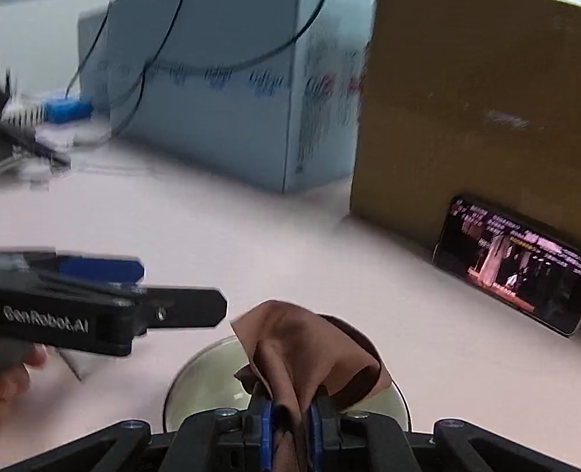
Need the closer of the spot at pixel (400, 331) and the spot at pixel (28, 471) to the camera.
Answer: the spot at pixel (28, 471)
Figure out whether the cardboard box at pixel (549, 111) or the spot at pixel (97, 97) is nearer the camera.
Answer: the cardboard box at pixel (549, 111)
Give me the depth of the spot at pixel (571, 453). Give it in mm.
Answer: about 252 mm
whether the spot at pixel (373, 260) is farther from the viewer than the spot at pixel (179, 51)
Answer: nope
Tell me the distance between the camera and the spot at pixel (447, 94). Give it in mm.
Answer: about 425 mm
